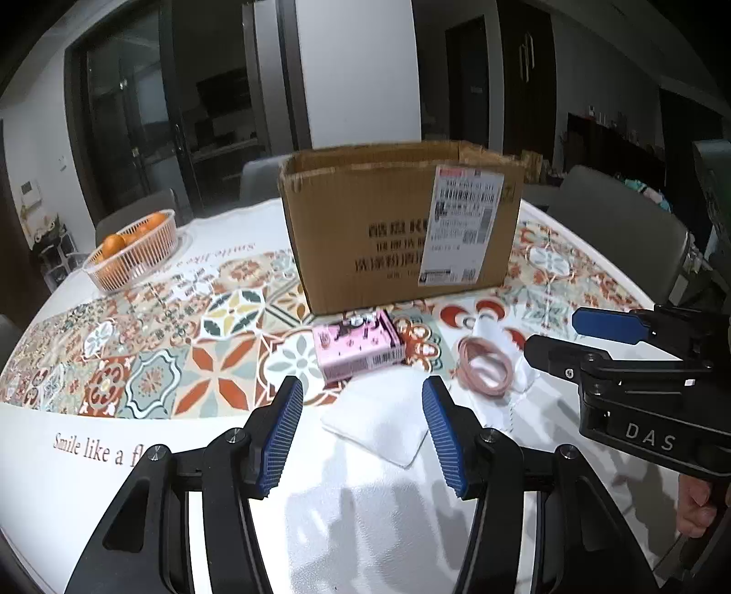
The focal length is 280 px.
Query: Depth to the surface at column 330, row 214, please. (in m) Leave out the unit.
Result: 0.223
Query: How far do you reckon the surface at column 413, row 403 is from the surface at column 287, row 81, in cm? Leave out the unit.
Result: 153.2
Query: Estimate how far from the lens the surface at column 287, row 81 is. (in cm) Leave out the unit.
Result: 102.5
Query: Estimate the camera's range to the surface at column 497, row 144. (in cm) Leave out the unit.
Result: 208.5
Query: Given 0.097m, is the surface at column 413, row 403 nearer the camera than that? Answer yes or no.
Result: no
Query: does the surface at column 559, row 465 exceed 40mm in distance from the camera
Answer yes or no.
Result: yes
